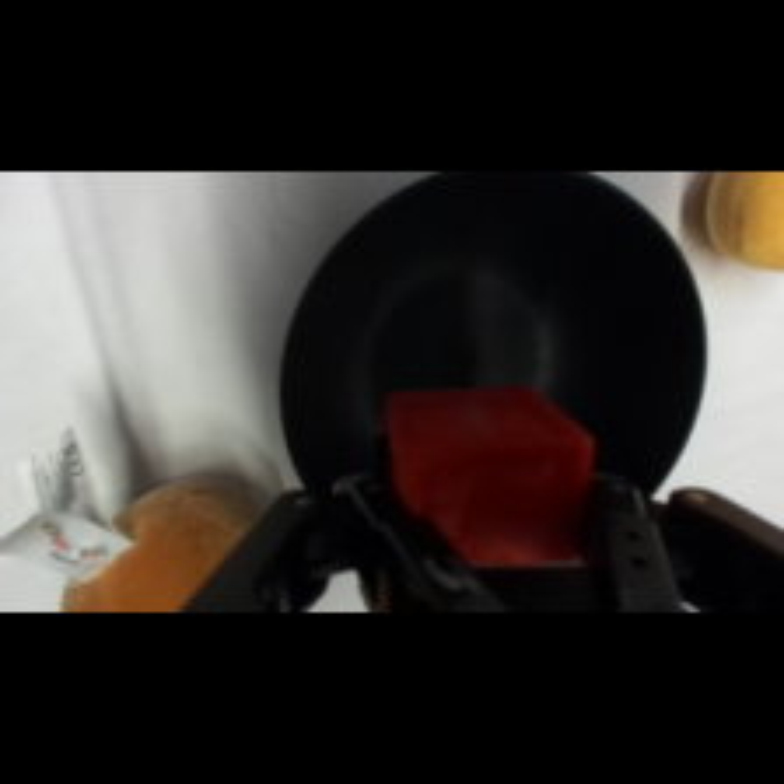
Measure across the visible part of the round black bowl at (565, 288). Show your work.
Physical size ≈ 16.2 cm
Opposite edges: (292, 329), (705, 333)
Size in pixels = √((705 − 292)² + (333 − 329)²) = 413 px
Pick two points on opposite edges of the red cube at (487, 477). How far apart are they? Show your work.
Physical size ≈ 5.7 cm
Opposite edges: (393, 477), (589, 477)
Size in pixels = 589 − 393 = 196 px
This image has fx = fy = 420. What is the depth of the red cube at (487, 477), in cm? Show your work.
Depth = focal length × physical size / size in pixels = 420 × 5.7 / 196 = 12.2 cm
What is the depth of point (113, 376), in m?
0.203
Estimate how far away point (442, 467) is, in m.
0.117
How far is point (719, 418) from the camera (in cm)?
23.7
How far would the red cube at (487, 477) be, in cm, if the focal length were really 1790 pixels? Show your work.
Depth = focal length × physical size / size in pixels = 1790 × 5.7 / 196 = 52.1 cm
